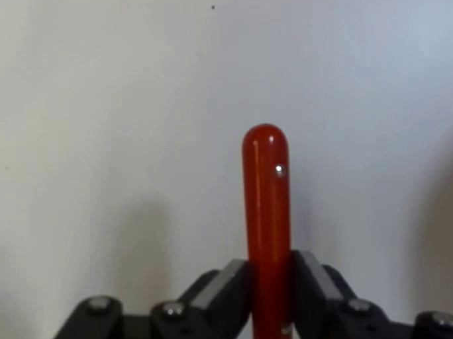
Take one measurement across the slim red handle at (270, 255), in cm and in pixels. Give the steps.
Physical size ≈ 1.4 cm
Opposite edges: (249, 256), (290, 255)
Size in pixels = √((290 − 249)² + (256 − 255)²) = 41 px
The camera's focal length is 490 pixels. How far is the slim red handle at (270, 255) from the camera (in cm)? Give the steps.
Depth = focal length × physical size / size in pixels = 490 × 1.4 / 41 = 16.7 cm
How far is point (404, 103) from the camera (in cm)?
21.9
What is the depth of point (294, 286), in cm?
16.8
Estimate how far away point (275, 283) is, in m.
0.161
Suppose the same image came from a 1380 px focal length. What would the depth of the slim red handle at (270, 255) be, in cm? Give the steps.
Depth = focal length × physical size / size in pixels = 1380 × 1.4 / 41 = 47.1 cm
